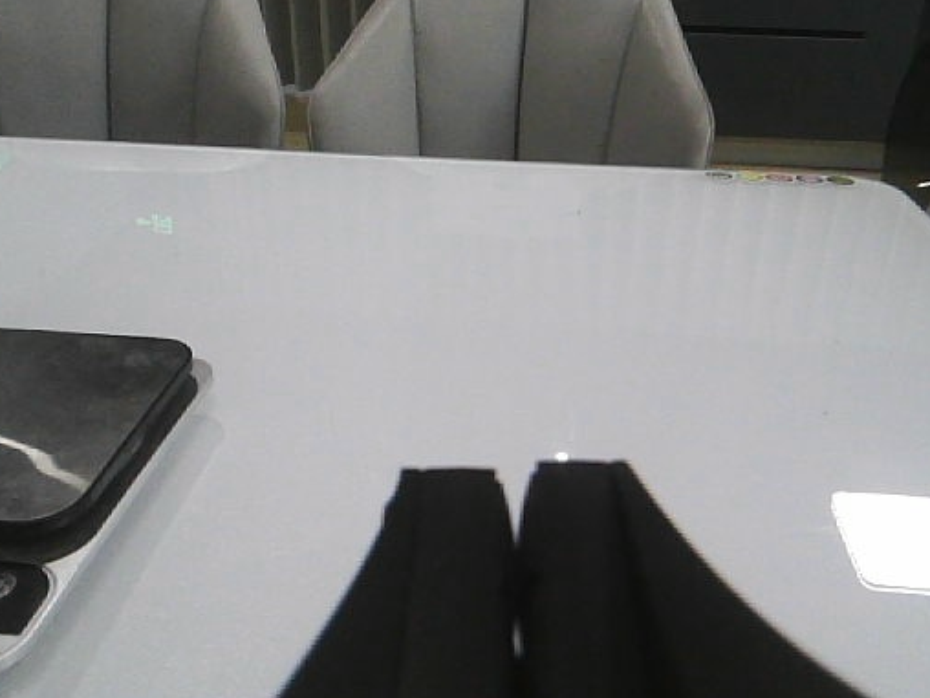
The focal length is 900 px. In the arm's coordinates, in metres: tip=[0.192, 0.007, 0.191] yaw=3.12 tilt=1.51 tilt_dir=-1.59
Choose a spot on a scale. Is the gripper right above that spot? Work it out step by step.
Scale: at (43, 425)
Spot straight below the gripper: (517, 534)
Error right in the picture: about -0.198 m
Error up in the picture: about 0.234 m
Picture right, in the arm's axes = (cos(yaw), sin(yaw)) = (cos(3.12), sin(3.12)) = (-1.000, 0.022)
Picture up, in the arm's axes = (-sin(yaw), cos(yaw)) = (-0.022, -1.000)
Move = error right * picture right + error up * picture up = -0.198 * (-1.000, 0.022) + 0.234 * (-0.022, -1.000) = (0.193, -0.238) m
Goal = tip + move = (0.192, 0.007) + (0.193, -0.238) = (0.385, -0.231) m
Distance to move = sqrt(0.193^2 + (-0.238)^2) = 0.306 m
Lined up (within 0.02 m)? 0.306 >= 0.02, so no
